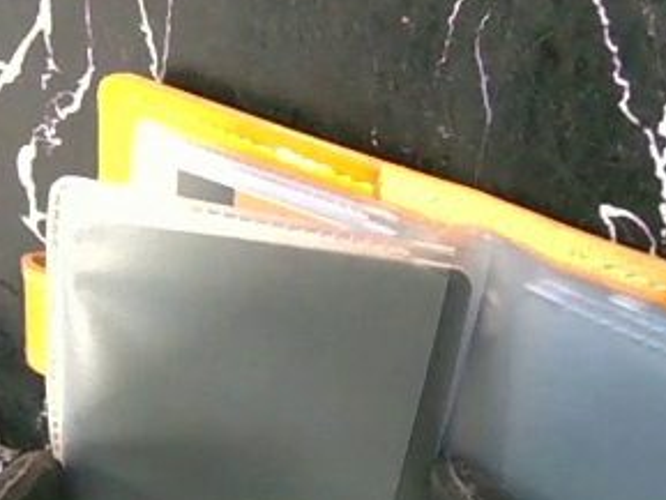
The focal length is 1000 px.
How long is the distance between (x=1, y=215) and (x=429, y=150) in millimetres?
114

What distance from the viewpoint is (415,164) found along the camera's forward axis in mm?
144

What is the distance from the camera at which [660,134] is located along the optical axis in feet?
0.394

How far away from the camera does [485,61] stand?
0.133 meters

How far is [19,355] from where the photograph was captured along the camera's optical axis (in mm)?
227

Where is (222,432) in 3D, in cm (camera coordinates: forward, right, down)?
(13.4, -1.5, 2.5)

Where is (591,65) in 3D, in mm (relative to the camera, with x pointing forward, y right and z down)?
(124, 31, -22)

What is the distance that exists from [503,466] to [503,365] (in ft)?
0.046

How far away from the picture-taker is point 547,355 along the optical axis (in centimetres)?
12.5

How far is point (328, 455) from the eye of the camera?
0.135 metres

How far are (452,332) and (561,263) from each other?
0.63 inches

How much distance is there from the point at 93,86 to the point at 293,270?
0.077 m

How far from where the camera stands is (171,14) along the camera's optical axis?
0.551 ft

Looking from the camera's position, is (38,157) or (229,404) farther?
(38,157)

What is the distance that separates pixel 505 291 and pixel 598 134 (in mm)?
22

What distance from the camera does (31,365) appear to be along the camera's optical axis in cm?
22.4

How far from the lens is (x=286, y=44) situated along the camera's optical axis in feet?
0.504

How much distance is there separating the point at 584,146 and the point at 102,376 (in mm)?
68

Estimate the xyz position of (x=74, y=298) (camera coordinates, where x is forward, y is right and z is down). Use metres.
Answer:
(0.128, -0.033, 0.006)

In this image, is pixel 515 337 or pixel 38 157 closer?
pixel 515 337
